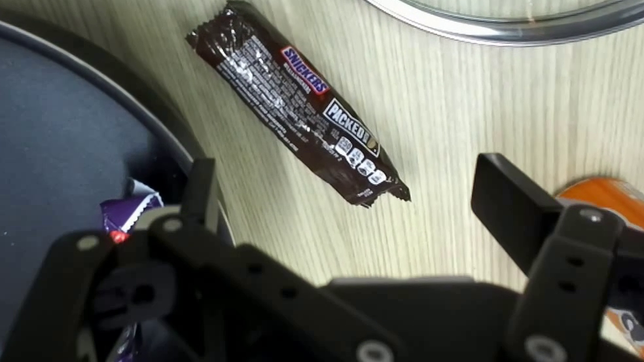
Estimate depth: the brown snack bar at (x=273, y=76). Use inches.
The brown snack bar at (x=273, y=76) sits about 8.7 inches away.
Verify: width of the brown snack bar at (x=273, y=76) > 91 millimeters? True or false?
false
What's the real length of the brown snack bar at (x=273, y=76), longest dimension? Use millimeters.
That's around 123 millimeters.
